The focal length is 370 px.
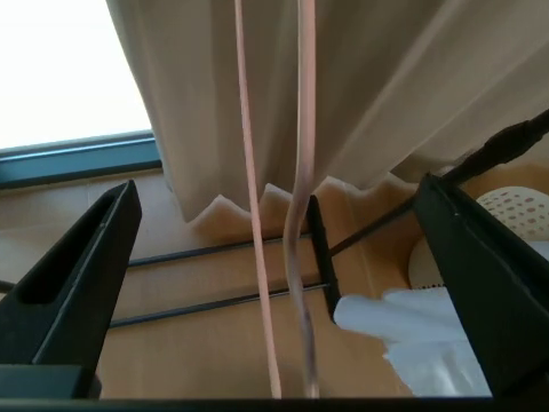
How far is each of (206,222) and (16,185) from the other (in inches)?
23.57

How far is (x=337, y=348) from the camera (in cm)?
107.9

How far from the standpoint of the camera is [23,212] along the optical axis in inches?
43.08

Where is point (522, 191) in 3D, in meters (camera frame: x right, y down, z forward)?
(0.620, -0.036, 0.967)

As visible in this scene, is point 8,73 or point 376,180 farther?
point 376,180

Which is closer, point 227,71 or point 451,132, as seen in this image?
point 227,71

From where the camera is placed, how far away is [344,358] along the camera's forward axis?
107.2 cm

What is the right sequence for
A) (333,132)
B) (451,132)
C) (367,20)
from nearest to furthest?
(367,20), (333,132), (451,132)

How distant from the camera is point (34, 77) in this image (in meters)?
0.845

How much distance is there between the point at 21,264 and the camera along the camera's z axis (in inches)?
40.95

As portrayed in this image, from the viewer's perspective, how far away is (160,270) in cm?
108.9

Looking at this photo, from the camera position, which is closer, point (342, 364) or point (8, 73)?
point (8, 73)

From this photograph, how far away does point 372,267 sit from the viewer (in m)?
1.186

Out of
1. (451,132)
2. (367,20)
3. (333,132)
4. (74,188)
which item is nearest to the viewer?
(367,20)

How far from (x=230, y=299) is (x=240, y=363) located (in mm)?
178

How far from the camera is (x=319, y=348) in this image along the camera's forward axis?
107.5 centimetres

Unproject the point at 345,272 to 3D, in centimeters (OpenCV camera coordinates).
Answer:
(21.8, 20.6, 116.4)

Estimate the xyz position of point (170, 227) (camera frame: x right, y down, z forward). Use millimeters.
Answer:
(-322, 65, 1139)

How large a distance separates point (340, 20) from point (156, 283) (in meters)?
0.851

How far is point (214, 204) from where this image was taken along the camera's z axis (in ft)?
3.894

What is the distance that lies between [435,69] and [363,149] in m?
0.326

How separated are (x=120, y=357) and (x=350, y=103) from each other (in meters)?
0.876

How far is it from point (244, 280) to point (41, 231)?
63.1cm
